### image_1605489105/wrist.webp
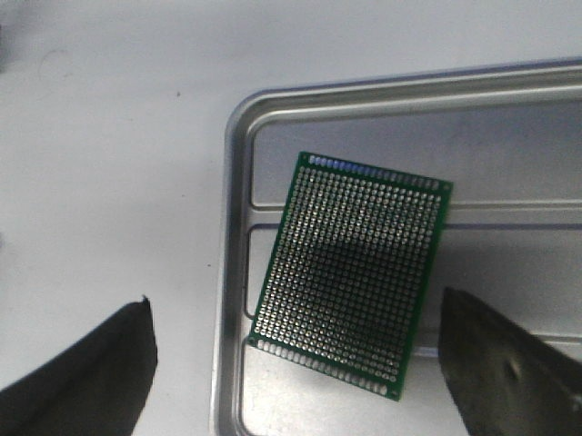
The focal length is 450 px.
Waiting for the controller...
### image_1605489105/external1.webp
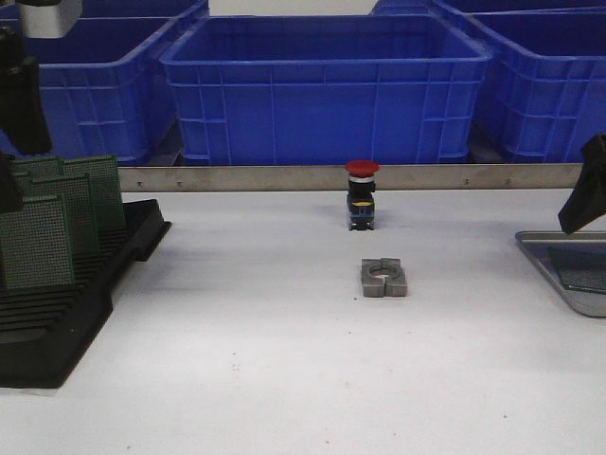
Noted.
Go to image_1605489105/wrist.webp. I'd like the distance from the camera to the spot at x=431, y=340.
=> Around 16.0 cm.
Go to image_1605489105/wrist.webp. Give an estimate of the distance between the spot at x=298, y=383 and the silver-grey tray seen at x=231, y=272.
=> Around 5.0 cm.
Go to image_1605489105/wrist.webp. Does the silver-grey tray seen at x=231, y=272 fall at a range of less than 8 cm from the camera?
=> No.
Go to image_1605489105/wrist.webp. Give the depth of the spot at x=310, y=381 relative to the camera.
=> Around 16.9 cm.
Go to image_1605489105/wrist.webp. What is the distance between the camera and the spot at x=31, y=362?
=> Around 21.0 cm.
